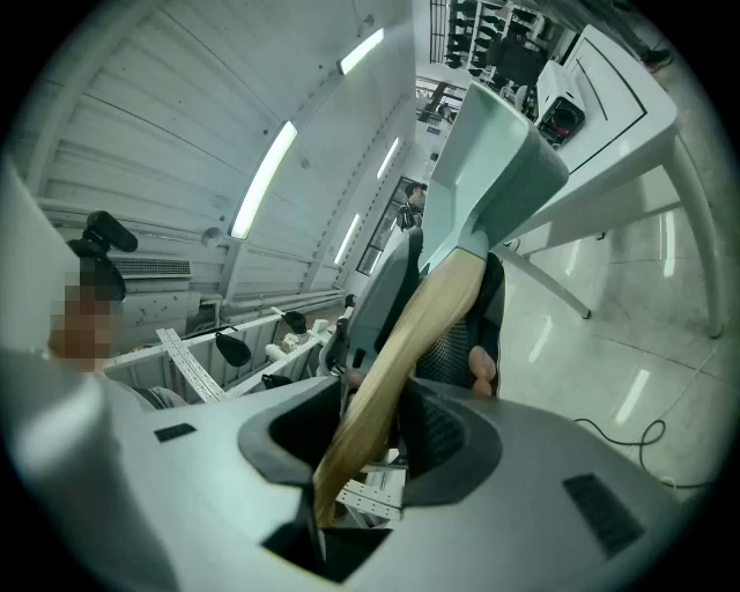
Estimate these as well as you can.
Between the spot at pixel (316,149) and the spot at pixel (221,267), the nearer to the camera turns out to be the spot at pixel (221,267).
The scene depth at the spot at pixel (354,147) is 265 cm.
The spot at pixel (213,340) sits 83 cm from the camera.
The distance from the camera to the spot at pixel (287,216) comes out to 223 cm.
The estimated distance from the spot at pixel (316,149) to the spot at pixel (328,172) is 53 cm.
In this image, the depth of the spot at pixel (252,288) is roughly 224 cm.
